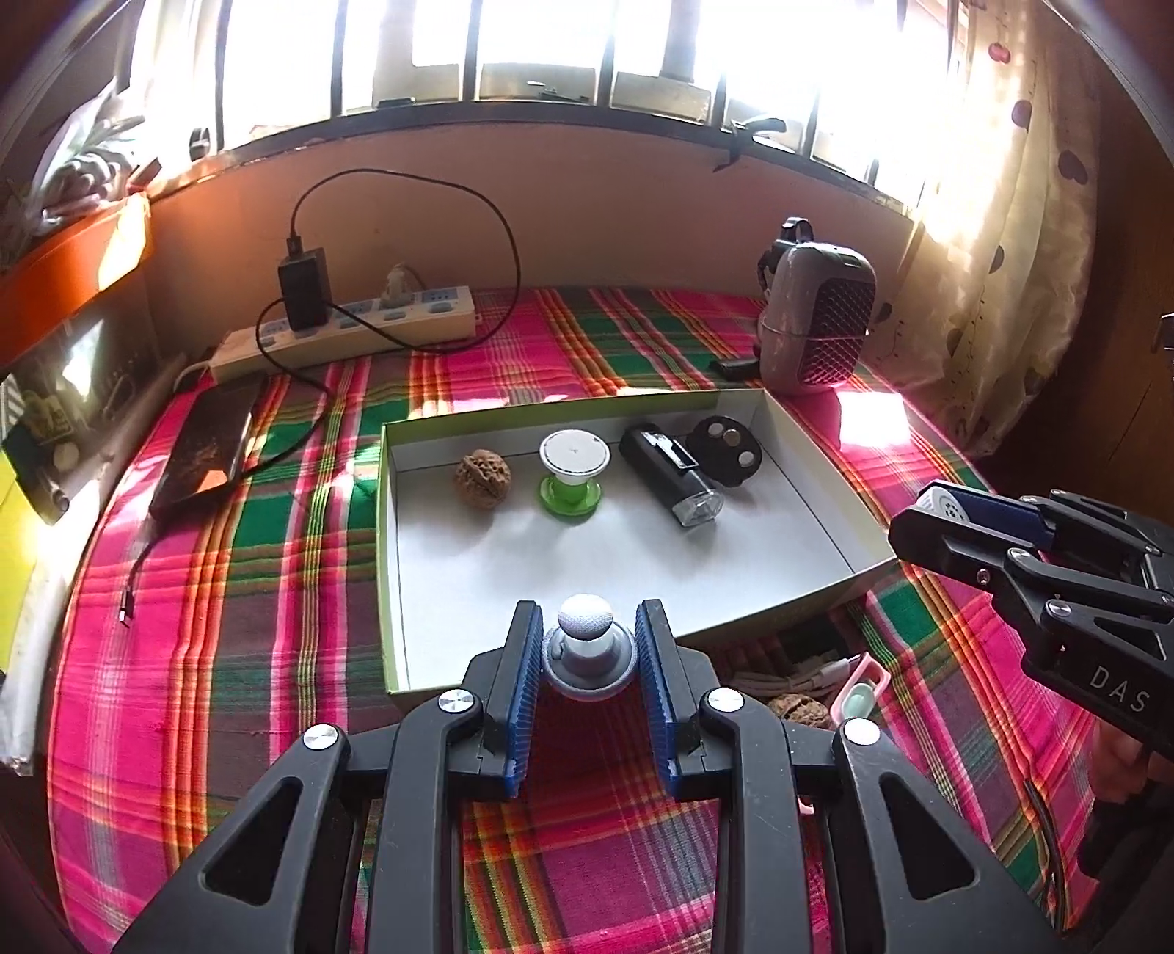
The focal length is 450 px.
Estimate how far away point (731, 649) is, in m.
0.188
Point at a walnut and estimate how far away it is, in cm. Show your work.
Pixel: (483, 478)
Opposite edges: (463, 456), (501, 502)
Span in the image = sqrt((501 - 463)^2 + (502 - 456)^2) = 60 px
Physical span: about 3.0 cm
Distance from the camera = focal length * physical span / span in the image = 450 * 3.0 / 60 = 22.5 cm
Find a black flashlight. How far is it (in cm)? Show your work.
Pixel: (671, 478)
Opposite edges: (633, 427), (711, 521)
Span in the image = sqrt((711 - 633)^2 + (521 - 427)^2) = 122 px
Physical span: about 6.9 cm
Distance from the camera = focal length * physical span / span in the image = 450 * 6.9 / 122 = 25.5 cm
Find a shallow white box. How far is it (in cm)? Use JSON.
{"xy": [807, 470], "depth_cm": 25.5}
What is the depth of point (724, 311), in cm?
48.4
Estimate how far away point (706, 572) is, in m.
0.217
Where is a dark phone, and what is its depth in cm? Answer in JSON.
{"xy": [209, 448], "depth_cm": 22.8}
